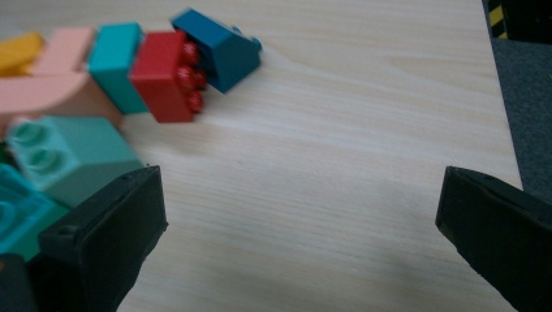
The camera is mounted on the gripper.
Verify: the surface at (181, 142) has smaller depth from the camera than the red brick seen at (167, 74). True or false?
Answer:
False.
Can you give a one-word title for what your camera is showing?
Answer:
Bricks
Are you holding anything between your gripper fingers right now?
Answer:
No, nothing is held.
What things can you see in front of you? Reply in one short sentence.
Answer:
I can see colourful toy bricks on a pale wooden surface, with two black gripper fingers at the sides.
What depth does the camera see the blue brick seen at (218, 48) at in cm? Roughly is fine.
Answer:
13 cm.
